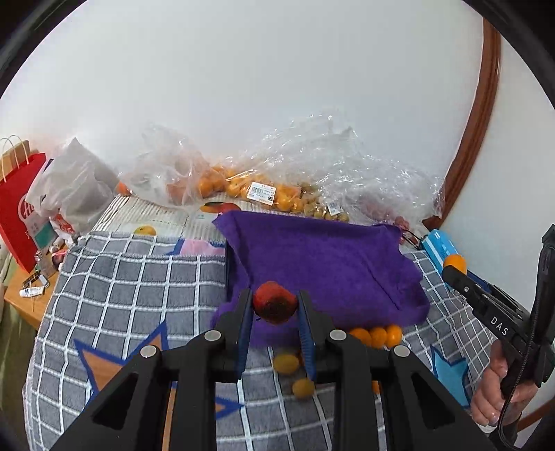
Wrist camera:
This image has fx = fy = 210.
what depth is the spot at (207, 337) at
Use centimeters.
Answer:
7.5
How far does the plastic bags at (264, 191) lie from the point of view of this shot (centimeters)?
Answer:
43.1
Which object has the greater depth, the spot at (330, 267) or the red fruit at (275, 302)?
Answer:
spot at (330, 267)
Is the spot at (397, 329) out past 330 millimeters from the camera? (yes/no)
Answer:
no
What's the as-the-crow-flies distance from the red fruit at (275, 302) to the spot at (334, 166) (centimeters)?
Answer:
40.8
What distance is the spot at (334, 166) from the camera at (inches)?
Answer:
17.3
